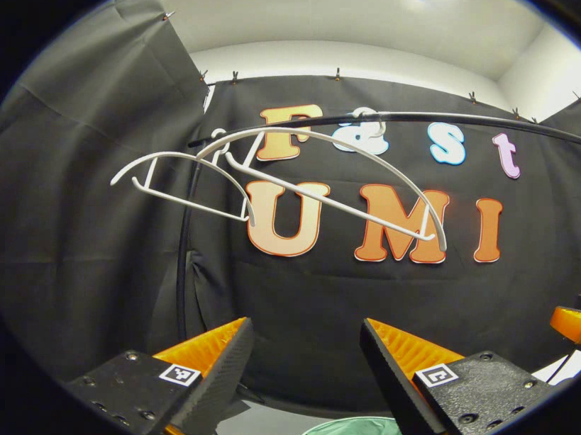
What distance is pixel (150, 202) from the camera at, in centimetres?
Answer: roughly 67.4 cm
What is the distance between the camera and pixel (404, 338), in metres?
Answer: roughly 0.101 m
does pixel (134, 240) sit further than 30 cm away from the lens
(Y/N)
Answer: Y
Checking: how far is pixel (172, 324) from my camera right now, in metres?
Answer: roughly 0.672 m
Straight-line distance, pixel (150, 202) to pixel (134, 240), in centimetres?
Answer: roughly 16.5 cm
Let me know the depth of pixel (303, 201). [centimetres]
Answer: roughly 81.2 cm
